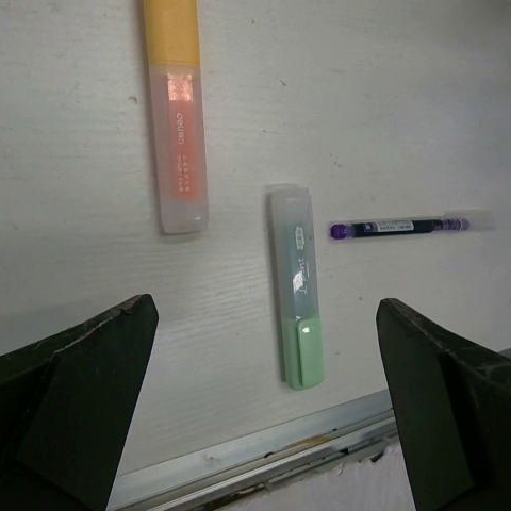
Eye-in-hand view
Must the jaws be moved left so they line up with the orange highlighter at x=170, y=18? yes
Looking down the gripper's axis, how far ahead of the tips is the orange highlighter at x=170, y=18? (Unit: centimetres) 11.9 cm
